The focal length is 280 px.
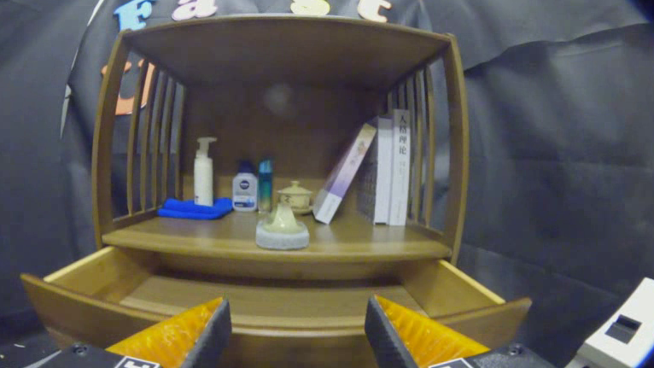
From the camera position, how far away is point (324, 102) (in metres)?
0.686

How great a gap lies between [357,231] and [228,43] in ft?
1.487

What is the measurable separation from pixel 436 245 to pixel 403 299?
116 millimetres

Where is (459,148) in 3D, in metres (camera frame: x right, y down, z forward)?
(0.195, -0.060, 0.368)

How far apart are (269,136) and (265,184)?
143 mm

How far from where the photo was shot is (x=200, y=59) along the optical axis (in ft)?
1.498

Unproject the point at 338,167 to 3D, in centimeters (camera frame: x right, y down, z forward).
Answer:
(2.5, -4.0, 59.2)

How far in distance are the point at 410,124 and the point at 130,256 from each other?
0.597m

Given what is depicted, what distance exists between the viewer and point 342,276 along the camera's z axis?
47.5 cm

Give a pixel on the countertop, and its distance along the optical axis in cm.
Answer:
(347, 242), 41.0 cm

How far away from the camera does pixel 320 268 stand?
468mm

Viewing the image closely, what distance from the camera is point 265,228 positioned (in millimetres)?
363

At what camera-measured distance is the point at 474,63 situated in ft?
2.944

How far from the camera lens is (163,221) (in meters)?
0.458

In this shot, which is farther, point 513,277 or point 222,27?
point 513,277

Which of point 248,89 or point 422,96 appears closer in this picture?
point 422,96

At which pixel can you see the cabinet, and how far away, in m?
(281, 96), 0.673 m

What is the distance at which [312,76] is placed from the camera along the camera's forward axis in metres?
0.598
